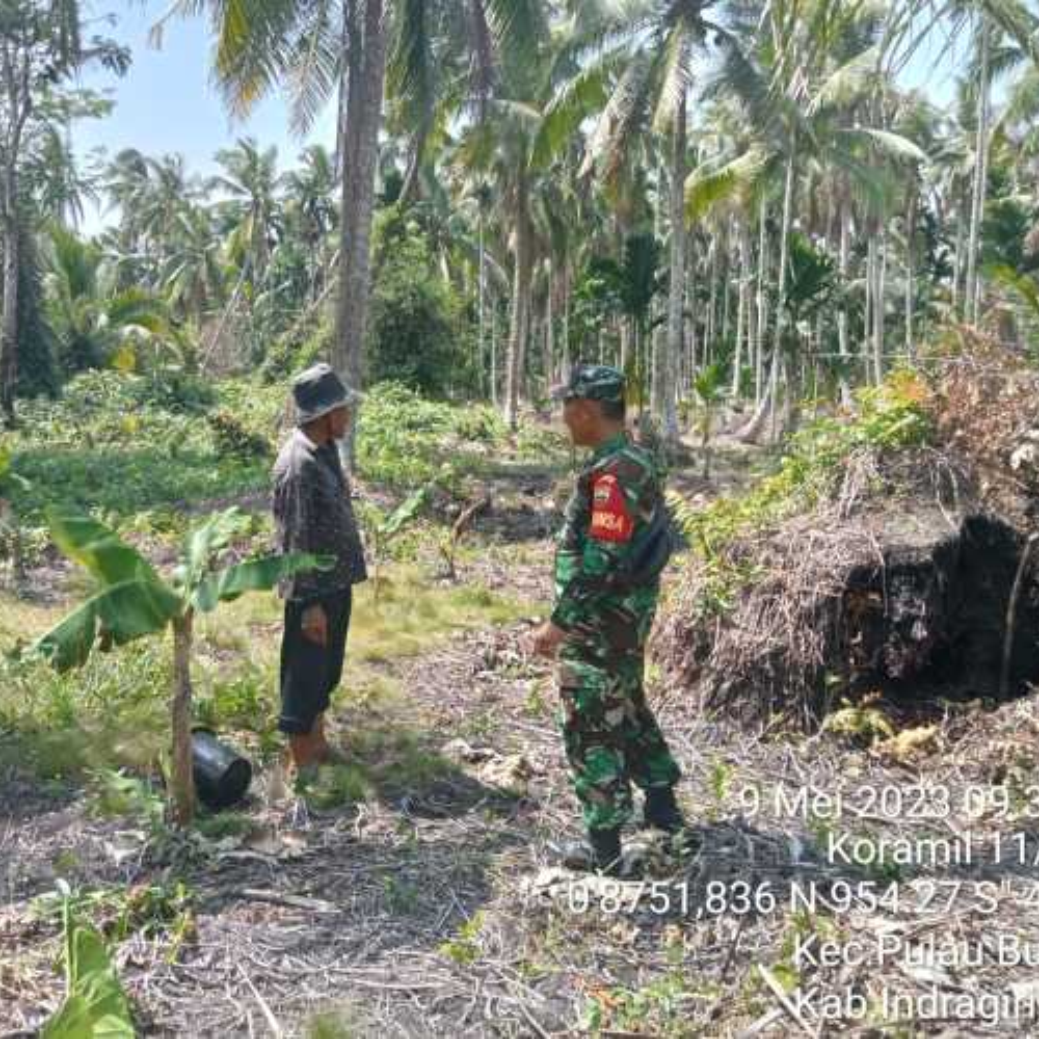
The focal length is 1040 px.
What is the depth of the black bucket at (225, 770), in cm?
438.7
